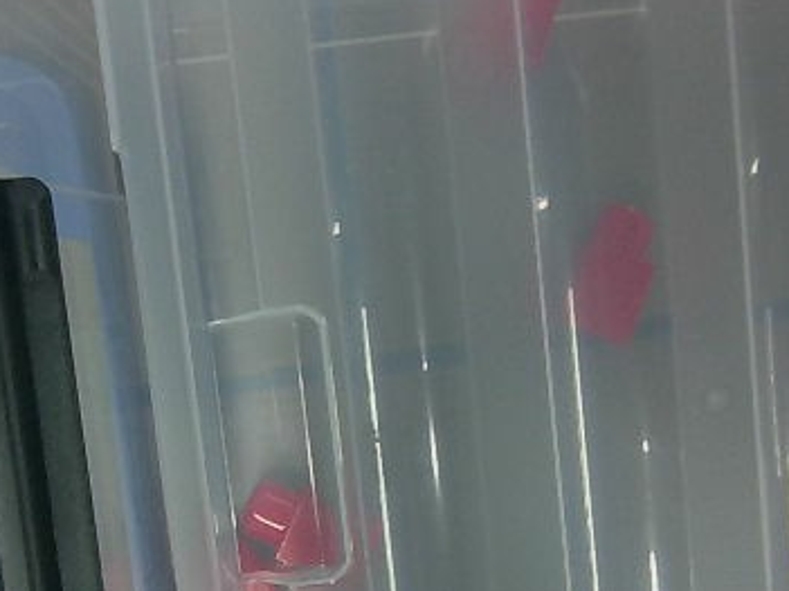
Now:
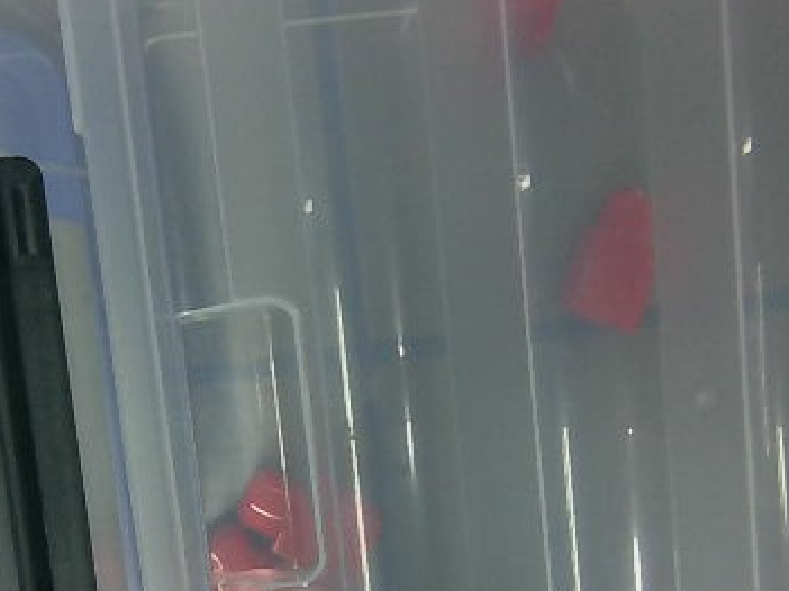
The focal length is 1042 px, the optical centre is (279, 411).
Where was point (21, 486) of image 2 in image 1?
[31, 493]
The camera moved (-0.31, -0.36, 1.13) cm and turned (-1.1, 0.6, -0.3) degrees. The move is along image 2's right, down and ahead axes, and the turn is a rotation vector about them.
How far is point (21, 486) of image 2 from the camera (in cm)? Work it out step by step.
Same point in image 1: (31, 493)
Lens distortion: small
Corrected for the turn = (31, 493) rotated by (1.1, -0.6, 0.3) degrees = (19, 472)
Parallax in y = 472 − 486 = -14 px
Pixels from centre = 472 − 411 = 61 px
Depth = (focal length × move down − pixels from centre × move ahead) ÷ parallax = (1042 × (-0.36) − 61 × 1.13) ÷ (-14) = (-375.12 − 68.93) ÷ (-14) = -444.05 ÷ (-14) = 31.7 cm
